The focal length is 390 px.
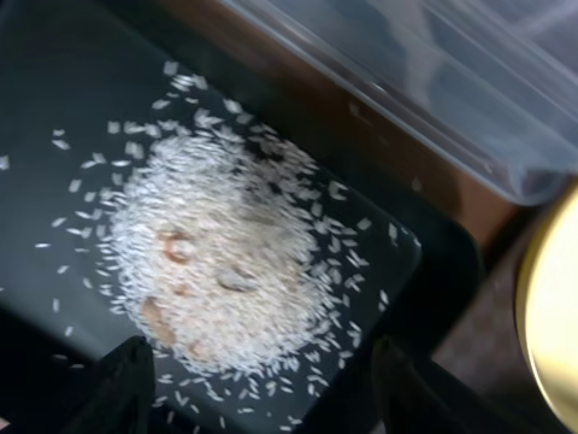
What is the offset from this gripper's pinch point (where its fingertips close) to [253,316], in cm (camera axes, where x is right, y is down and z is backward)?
(-1.1, 1.9, -11.1)

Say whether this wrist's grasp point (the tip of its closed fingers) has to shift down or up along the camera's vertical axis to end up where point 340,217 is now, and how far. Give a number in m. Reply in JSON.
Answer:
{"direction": "up", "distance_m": 0.033}

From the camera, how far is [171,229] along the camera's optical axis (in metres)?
0.197

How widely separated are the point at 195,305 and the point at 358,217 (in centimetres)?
9.8

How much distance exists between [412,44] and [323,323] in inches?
5.81

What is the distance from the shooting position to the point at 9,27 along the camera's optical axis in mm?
177

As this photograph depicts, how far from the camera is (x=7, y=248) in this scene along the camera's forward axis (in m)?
0.190

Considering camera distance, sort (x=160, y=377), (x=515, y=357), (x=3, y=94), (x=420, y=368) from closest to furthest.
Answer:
(x=420, y=368) → (x=3, y=94) → (x=160, y=377) → (x=515, y=357)

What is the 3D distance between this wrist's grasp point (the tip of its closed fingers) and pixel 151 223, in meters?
0.123

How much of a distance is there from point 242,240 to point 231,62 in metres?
0.089

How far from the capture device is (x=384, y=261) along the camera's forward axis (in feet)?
0.717

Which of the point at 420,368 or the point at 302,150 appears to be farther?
the point at 302,150

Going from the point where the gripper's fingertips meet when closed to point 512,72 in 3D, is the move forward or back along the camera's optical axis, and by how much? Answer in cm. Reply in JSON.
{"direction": "forward", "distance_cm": 3.4}

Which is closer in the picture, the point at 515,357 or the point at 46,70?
the point at 46,70

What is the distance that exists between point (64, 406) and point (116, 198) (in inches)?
5.93

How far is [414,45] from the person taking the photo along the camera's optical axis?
18.3 cm

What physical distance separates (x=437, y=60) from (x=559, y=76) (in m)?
0.071

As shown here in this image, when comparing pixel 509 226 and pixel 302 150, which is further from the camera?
pixel 509 226

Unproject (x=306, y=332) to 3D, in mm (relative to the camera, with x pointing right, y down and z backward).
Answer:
(9, 63, -217)

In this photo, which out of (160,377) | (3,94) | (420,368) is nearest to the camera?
(420,368)

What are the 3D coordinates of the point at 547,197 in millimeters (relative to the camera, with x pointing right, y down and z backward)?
(140, -11, -222)

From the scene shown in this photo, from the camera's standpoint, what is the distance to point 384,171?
8.17 inches

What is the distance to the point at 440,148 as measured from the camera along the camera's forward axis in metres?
0.213

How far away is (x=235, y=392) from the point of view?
0.217 meters

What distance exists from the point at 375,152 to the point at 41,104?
0.171 metres

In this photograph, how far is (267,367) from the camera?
21.8 cm

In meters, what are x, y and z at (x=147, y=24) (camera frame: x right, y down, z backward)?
(-0.068, -0.092, -0.181)
